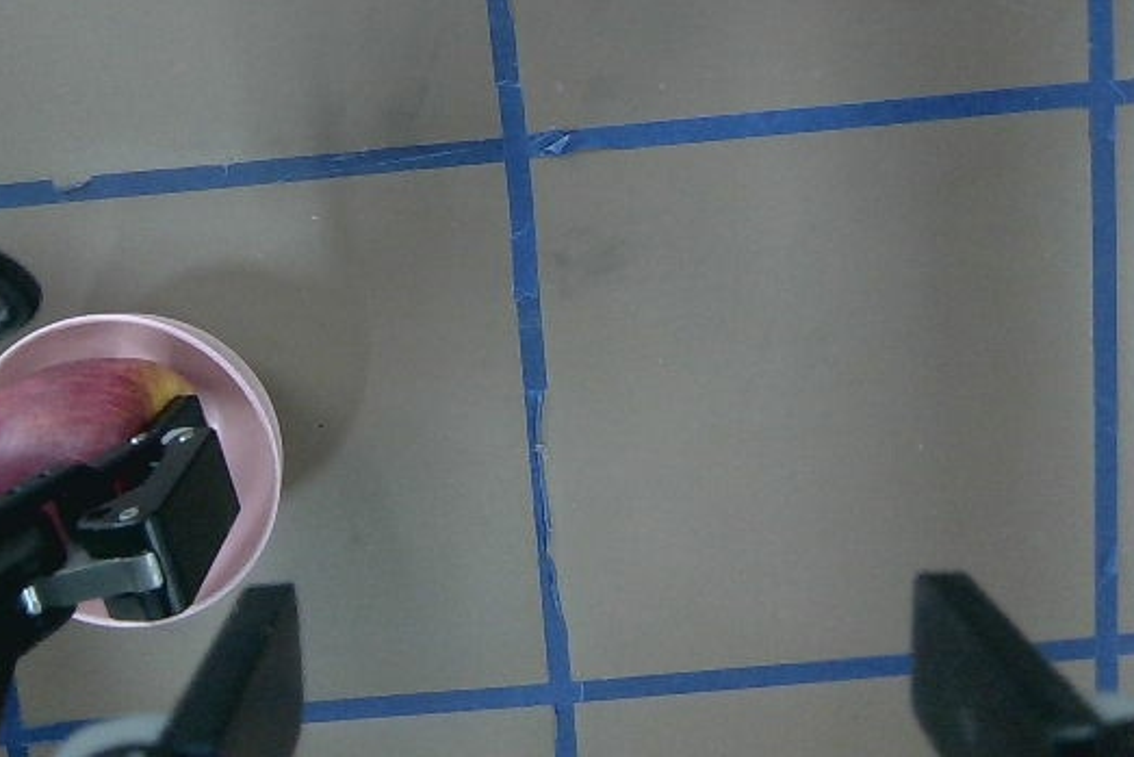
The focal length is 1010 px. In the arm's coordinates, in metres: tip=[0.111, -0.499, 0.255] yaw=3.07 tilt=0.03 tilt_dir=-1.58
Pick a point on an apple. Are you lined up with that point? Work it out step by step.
Apple: at (70, 411)
Where the gripper would land: (561, 337)
Error right in the image ≈ -0.169 m
Error up in the image ≈ -0.010 m
Image right, in the arm's axes = (cos(yaw), sin(yaw)) = (cos(3.07), sin(3.07)) = (-0.997, 0.072)
Image up, in the arm's axes = (-sin(yaw), cos(yaw)) = (-0.072, -0.997)
Move = error right × image right + error up × image up = -0.169 × (-0.997, 0.072) + (-0.010) × (-0.072, -0.997) = (0.169, -0.002) m
Target = tip + move = (0.111, -0.499) + (0.169, -0.002) = (0.280, -0.501) m
Distance to move = √(0.169² + (-0.002)²) = 0.169 m
Lined up (within 0.02 m)? 0.169 ≥ 0.02, so no
